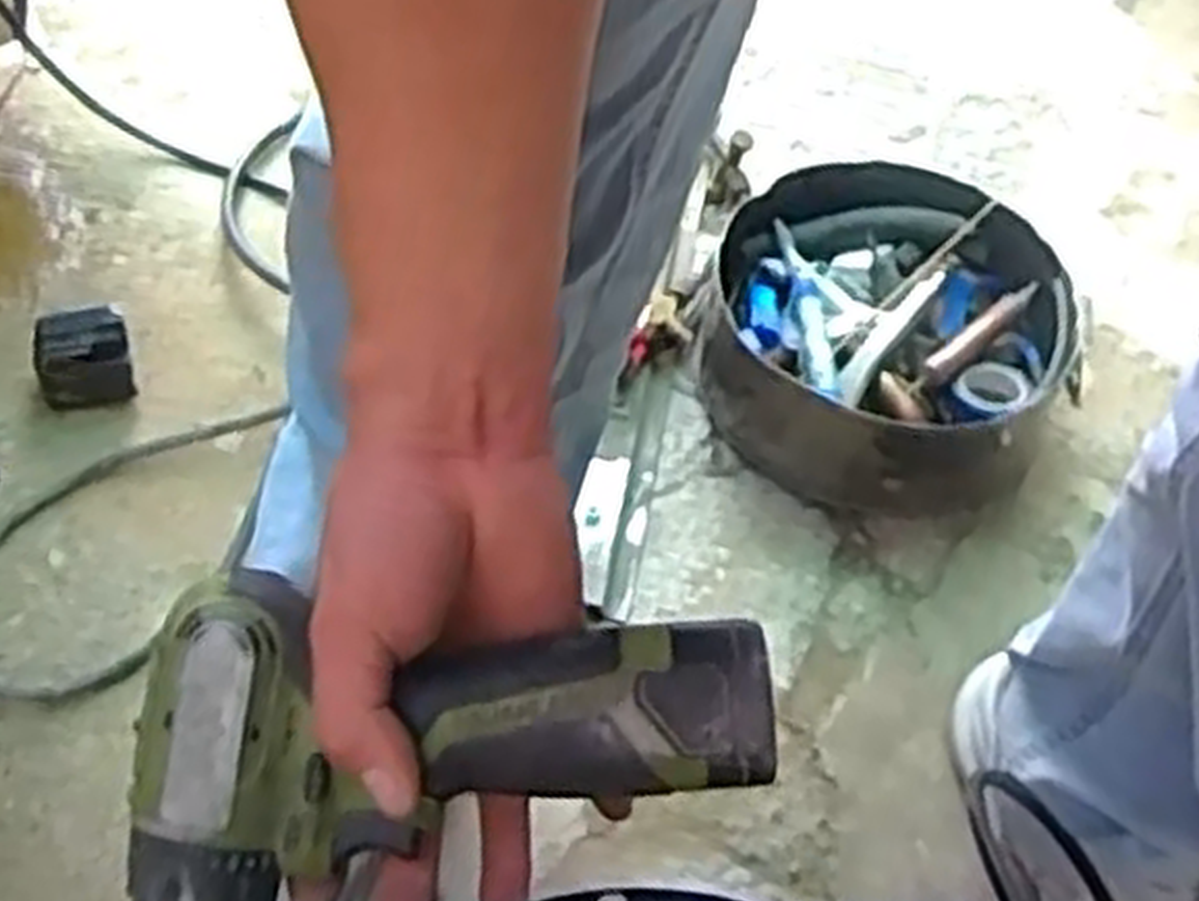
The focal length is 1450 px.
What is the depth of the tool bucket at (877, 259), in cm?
95.8
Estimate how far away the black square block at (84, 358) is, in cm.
96.1
